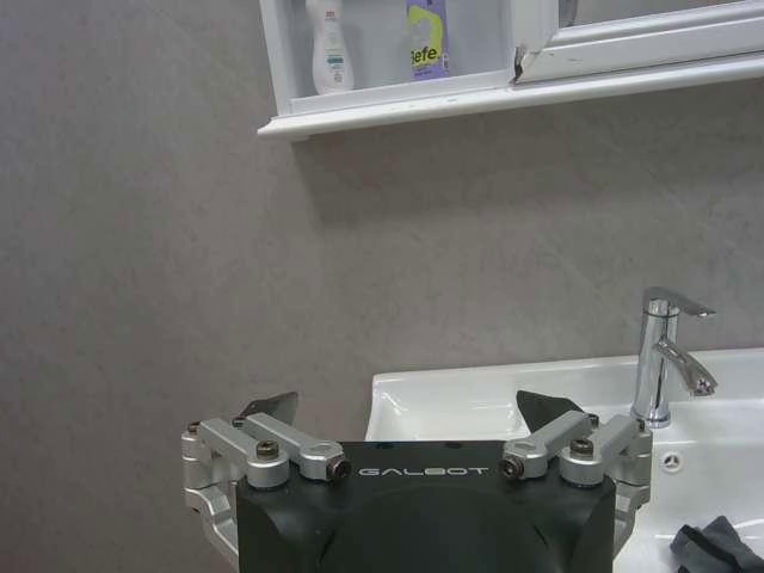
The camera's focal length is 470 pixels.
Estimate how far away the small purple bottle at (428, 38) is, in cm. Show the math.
Real size ~ 4.1 cm
Endpoints: (410, 40), (446, 37)
Size in the image = sqrt((446 - 410)**2 + (40 - 37)**2) = 36 px
Distance from the camera = focal length * real size / size in the image = 470 * 4.1 / 36 = 53.5 cm
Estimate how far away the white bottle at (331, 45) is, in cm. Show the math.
Real size ~ 3.9 cm
Endpoints: (313, 47), (346, 44)
Size in the image = sqrt((346 - 313)**2 + (47 - 44)**2) = 33 px
Distance from the camera = focal length * real size / size in the image = 470 * 3.9 / 33 = 55.5 cm
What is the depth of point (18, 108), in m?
0.687
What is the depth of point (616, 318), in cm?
68.7
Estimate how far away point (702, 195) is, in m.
0.629
